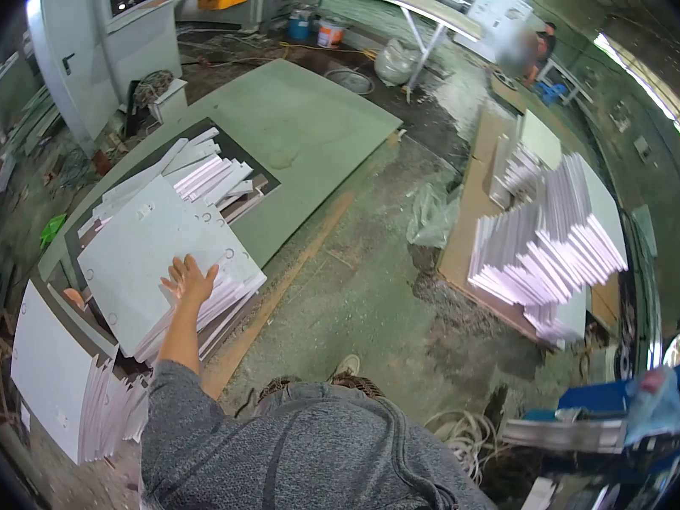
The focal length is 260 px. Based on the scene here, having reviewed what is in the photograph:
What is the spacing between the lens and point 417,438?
0.762ft

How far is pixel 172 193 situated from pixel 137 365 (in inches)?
20.32

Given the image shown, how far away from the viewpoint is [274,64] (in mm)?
1368

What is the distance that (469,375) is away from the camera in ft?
3.854

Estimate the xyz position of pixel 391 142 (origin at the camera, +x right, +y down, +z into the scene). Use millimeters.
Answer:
(356, -774, 1674)

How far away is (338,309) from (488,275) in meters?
0.767

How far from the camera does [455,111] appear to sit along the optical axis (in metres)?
2.106

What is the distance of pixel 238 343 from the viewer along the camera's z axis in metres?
1.095

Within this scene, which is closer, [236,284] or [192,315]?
[192,315]

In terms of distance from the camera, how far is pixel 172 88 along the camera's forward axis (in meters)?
1.195

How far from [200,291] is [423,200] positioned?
145.3 cm

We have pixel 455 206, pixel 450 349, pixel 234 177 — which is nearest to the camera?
pixel 234 177

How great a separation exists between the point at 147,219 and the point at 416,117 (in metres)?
2.121

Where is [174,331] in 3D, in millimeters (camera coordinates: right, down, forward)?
(-268, 125, 350)

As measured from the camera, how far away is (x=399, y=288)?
1356 millimetres

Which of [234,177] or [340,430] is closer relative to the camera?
[340,430]

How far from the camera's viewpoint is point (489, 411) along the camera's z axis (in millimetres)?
1048

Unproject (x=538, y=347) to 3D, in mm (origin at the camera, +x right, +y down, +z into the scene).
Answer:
(1352, 642, 1332)

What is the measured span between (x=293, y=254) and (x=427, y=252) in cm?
77.0

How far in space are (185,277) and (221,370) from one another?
76.2cm

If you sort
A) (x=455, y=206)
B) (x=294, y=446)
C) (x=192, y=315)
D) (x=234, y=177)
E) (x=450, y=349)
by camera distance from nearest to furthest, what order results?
1. (x=294, y=446)
2. (x=192, y=315)
3. (x=234, y=177)
4. (x=450, y=349)
5. (x=455, y=206)

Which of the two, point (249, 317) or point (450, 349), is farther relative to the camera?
point (450, 349)

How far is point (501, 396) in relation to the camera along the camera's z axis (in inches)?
40.88
